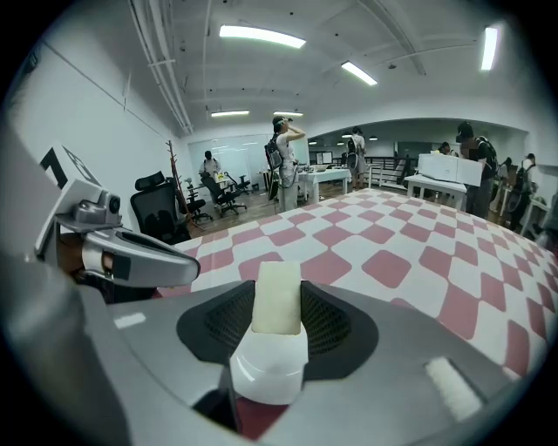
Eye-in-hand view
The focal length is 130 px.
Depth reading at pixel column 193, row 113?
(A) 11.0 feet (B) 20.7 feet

(A) 11.0 feet

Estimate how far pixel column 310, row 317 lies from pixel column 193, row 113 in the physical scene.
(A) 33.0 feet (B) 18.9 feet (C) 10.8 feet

(B) 18.9 feet

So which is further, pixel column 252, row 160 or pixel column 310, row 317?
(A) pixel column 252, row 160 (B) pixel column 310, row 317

(A) pixel column 252, row 160

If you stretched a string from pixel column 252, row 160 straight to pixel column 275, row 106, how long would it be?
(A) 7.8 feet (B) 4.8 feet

(A) 7.8 feet

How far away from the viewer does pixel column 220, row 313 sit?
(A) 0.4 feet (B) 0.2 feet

(B) 0.2 feet

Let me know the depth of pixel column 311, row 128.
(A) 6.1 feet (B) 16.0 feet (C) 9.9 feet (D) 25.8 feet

(B) 16.0 feet

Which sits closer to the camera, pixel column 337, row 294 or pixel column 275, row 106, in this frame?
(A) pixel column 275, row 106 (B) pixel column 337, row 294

(B) pixel column 337, row 294

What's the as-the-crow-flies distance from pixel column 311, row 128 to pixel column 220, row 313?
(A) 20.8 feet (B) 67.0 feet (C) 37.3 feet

(A) 20.8 feet

